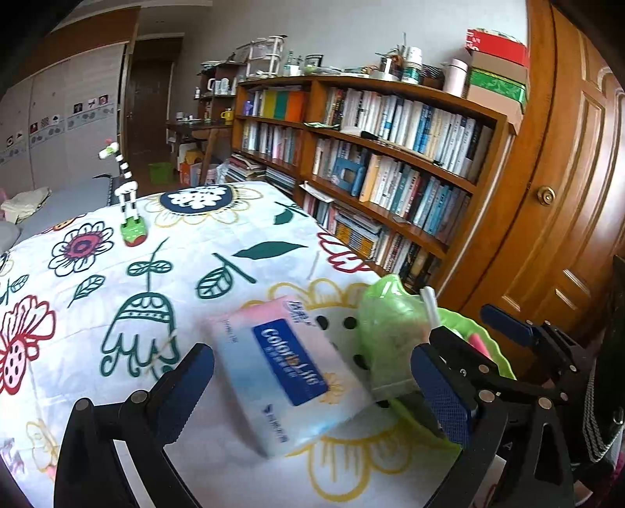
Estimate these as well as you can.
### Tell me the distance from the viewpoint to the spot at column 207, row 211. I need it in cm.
About 39.9 centimetres.

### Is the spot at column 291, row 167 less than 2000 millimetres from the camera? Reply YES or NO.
YES.

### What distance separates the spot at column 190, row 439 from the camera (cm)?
About 14.3 centimetres.

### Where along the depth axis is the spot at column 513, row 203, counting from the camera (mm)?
About 635 millimetres.

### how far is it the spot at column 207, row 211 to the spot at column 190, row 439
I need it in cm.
About 37.0 centimetres.

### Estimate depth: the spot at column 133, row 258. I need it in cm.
About 27.2 centimetres.

